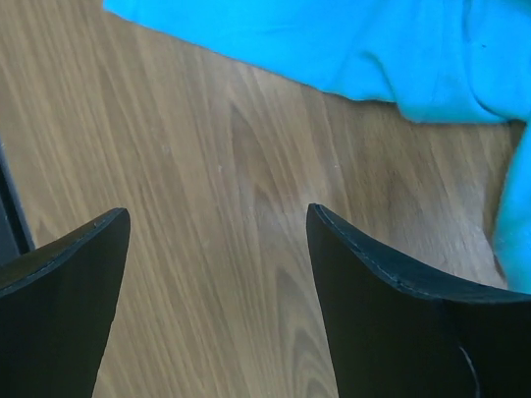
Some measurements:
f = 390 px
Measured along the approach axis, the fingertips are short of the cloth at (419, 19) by 0.05m.
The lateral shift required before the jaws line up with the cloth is 0.08m right.
